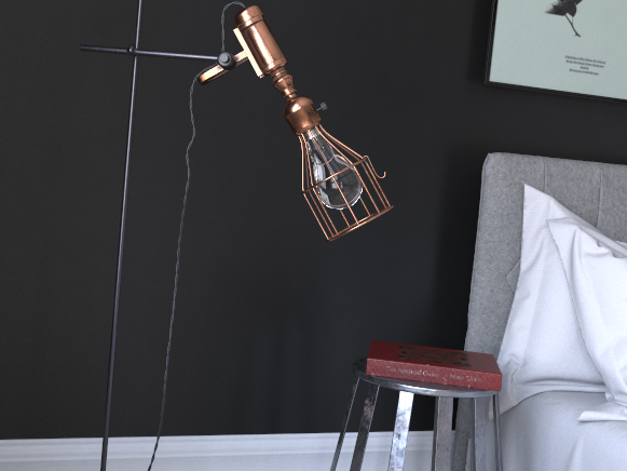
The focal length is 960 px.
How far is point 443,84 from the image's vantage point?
3210 mm

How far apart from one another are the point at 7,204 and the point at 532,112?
5.91 feet

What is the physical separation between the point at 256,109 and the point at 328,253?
52cm

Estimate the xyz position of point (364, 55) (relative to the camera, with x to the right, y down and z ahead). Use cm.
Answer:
(16, -58, 308)

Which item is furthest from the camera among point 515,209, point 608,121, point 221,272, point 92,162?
point 608,121

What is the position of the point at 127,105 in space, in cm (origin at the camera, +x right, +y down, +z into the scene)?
(-55, -38, 279)

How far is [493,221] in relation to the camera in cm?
317

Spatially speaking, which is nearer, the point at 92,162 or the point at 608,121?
the point at 92,162

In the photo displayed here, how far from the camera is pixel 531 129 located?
11.1 ft

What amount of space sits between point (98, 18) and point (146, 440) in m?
1.27

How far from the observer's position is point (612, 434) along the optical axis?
263cm

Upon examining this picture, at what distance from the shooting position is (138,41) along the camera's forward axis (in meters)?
2.22

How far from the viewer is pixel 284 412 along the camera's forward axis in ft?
10.2

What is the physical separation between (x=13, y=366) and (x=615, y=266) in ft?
5.93

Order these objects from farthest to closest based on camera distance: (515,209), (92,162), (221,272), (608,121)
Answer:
(608,121)
(515,209)
(221,272)
(92,162)

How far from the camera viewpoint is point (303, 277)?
308 cm

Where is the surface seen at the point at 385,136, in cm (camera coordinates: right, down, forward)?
(23, -32, 314)

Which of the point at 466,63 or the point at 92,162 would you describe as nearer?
the point at 92,162

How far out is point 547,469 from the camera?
2819 mm

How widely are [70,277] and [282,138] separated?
78cm

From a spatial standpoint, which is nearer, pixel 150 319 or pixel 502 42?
pixel 150 319

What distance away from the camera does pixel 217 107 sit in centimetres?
290

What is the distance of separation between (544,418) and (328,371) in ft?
2.30
